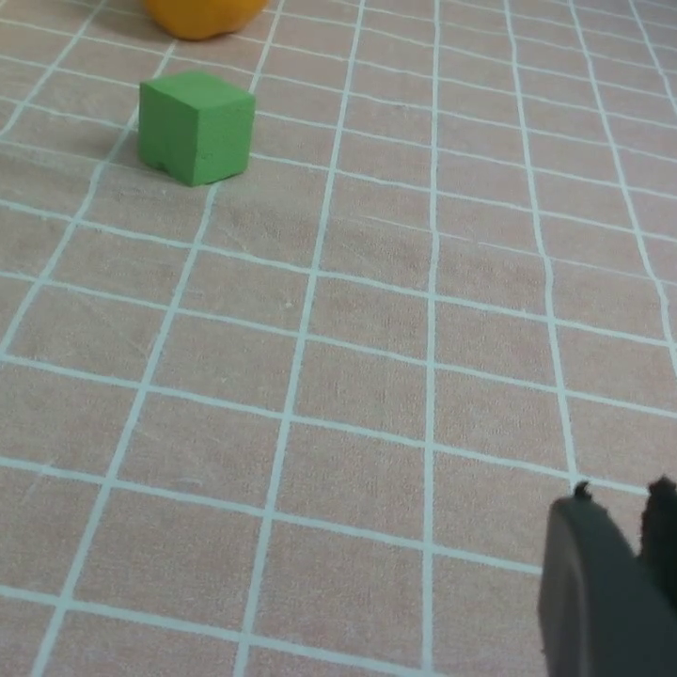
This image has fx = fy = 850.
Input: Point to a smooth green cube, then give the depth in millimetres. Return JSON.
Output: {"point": [195, 127], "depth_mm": 340}
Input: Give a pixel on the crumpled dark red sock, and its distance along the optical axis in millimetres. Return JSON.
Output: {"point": null, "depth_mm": null}
